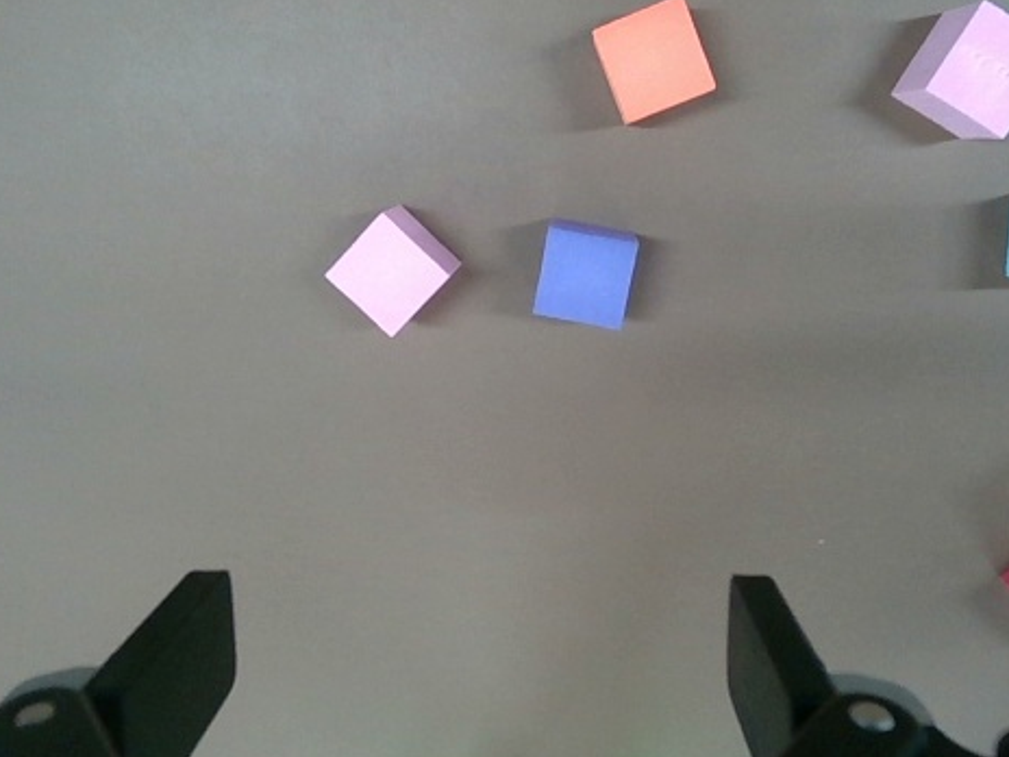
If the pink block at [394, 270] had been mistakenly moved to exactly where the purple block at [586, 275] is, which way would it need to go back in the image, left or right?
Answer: left
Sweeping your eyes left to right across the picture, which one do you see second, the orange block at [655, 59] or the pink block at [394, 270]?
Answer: the orange block
